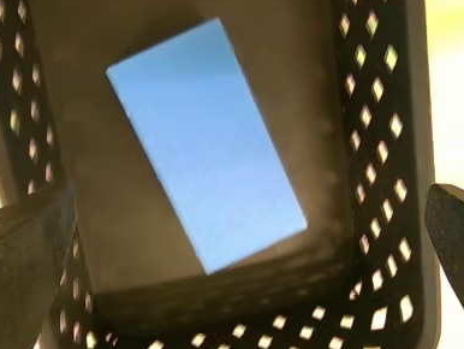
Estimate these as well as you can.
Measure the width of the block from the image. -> Best guess: 3.9 cm.
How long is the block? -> 7.9 cm.
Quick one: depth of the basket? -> It's 16.2 cm away.
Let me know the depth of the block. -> I'd say 15.8 cm.
